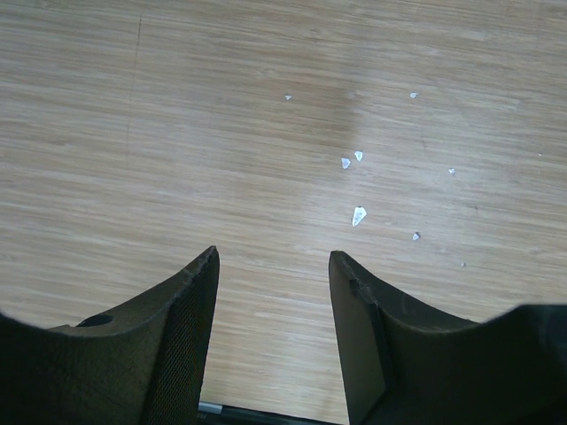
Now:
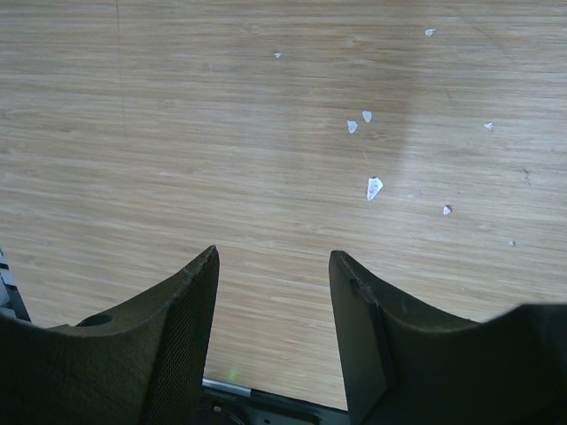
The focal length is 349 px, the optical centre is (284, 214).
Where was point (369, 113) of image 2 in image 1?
[361, 153]
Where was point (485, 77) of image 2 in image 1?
[451, 134]
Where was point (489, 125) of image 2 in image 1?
[452, 170]
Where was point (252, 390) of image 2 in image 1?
[224, 407]
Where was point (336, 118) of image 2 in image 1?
[332, 155]
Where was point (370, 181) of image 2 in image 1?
[356, 209]
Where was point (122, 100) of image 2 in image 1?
[128, 120]
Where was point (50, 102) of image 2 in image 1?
[45, 114]
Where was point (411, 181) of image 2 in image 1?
[389, 211]
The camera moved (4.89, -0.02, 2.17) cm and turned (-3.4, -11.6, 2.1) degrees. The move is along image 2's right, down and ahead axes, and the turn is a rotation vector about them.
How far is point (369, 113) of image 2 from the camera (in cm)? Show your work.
Same point in image 1: (361, 153)
Lens distortion: small
With the camera's turn undone = (361, 153) rotated by (3.4, 11.6, -2.1) degrees = (438, 122)
Parallax in x = 438 - 369 = 69 px
Pixels from centre = 438 - 284 = 154 px
Depth = (focal length * move right - pixels from centre * move ahead) / parallax = (349 * 4.89 - 154 * 2.17) / 69 = (1706.61 - 334.18) / 69 = 1372.43 / 69 = 19.9 cm
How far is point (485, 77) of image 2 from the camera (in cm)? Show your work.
Same point in image 1: (451, 134)
Lens distortion: small
With the camera's turn undone = (451, 134) rotated by (3.4, 11.6, -2.1) degrees = (549, 91)
Parallax in x = 549 - 485 = 64 px
Pixels from centre = 549 - 284 = 265 px
Depth = (focal length * move right - pixels from centre * move ahead) / parallax = (349 * 4.89 - 265 * 2.17) / 64 = (1706.61 - 575.05) / 64 = 1131.56 / 64 = 17.7 cm
